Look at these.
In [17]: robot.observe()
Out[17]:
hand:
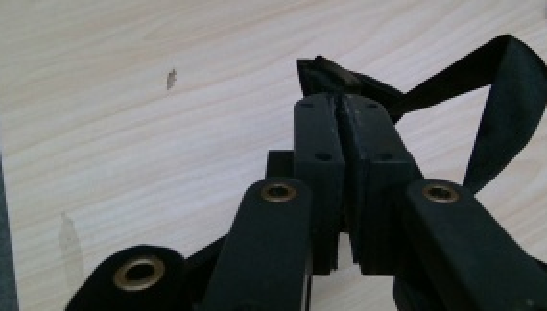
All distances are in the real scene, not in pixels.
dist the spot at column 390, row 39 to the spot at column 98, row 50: 20.1 centimeters
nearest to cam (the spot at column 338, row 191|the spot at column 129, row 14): the spot at column 338, row 191
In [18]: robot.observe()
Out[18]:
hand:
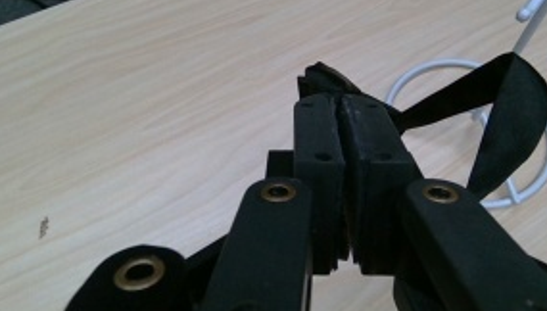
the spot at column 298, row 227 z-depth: 6.8 centimeters
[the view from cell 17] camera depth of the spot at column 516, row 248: 6.0 centimeters
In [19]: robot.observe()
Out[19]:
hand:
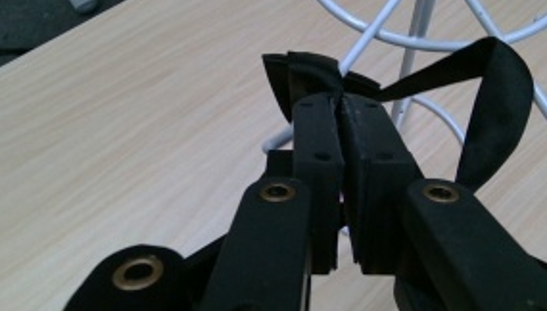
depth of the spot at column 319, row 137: 9.5 centimeters
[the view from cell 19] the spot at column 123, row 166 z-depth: 35.6 centimeters
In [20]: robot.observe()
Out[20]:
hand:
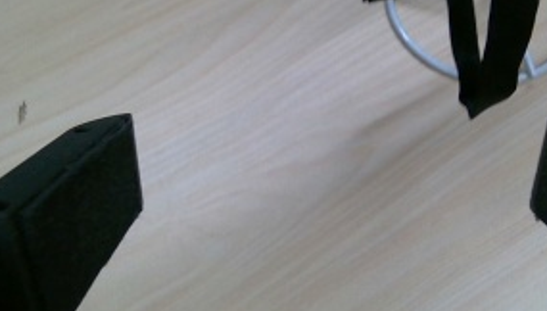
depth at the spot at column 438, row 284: 23.6 centimeters
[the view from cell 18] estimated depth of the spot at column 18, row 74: 38.3 centimeters
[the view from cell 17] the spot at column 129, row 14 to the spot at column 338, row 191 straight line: 26.8 centimeters
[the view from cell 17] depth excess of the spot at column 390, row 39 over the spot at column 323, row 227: 18.9 centimeters
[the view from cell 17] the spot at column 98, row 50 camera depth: 29.3 centimeters
